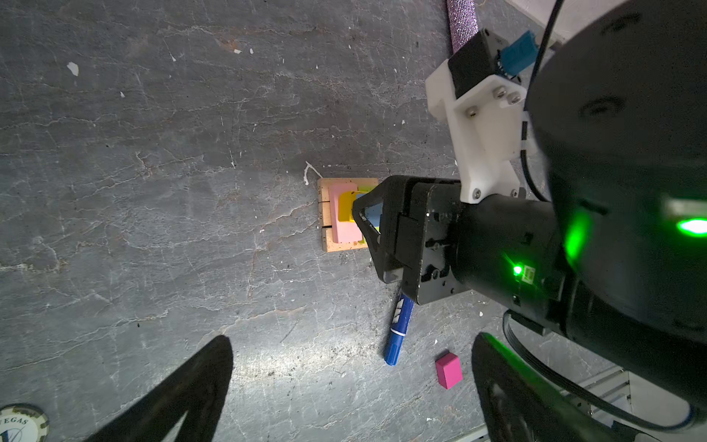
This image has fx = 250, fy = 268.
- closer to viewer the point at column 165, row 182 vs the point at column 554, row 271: point at column 554, row 271
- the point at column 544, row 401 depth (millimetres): 62
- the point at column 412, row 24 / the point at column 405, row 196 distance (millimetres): 344
